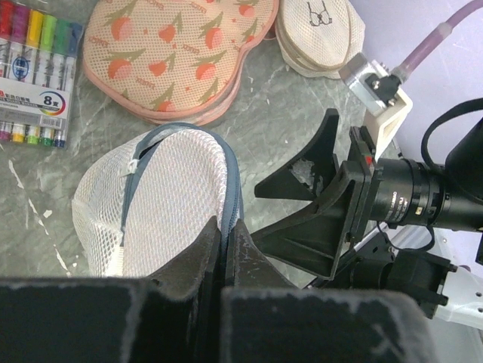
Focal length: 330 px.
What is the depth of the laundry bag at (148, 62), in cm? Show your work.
Physical size ≈ 18.8 cm
Edge pixels: (83, 62), (242, 62)
Size in the image = 242 - 83 = 159 px
Distance = focal length × physical size / size in the image = 330 × 18.8 / 159 = 39.0 cm
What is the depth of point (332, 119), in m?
0.310
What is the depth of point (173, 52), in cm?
39.7
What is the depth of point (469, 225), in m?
0.269
